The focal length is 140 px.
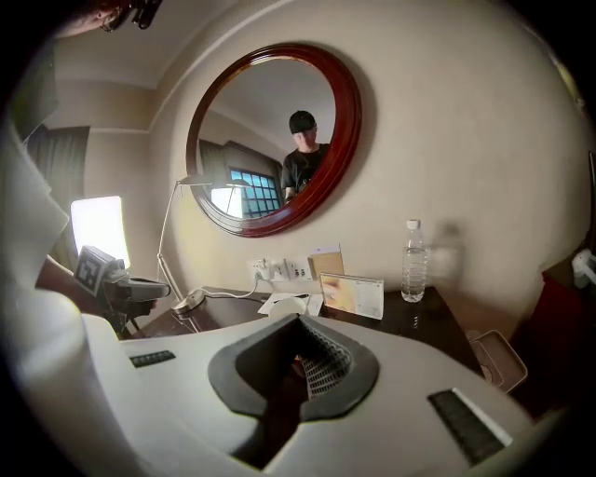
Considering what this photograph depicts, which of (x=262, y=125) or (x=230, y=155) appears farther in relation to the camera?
(x=230, y=155)

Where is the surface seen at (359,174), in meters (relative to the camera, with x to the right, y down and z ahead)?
(0.162, -0.178, 0.342)

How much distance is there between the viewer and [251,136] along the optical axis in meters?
0.415

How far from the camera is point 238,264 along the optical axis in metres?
0.599

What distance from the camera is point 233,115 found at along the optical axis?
41.5cm

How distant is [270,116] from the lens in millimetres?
372

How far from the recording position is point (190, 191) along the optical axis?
633 millimetres

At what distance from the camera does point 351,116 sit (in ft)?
0.933

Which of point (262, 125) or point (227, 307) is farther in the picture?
point (227, 307)

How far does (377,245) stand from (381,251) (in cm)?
2.0

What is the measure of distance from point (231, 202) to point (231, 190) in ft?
0.157

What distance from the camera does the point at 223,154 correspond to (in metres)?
0.480

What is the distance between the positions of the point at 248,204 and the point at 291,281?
0.327 metres

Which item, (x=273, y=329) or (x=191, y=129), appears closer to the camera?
(x=273, y=329)

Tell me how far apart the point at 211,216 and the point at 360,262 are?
623mm

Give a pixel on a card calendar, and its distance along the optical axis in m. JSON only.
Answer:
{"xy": [352, 296], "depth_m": 0.336}

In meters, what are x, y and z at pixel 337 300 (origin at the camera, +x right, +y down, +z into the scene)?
(0.107, 0.170, 0.373)

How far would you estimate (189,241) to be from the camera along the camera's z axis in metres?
0.737
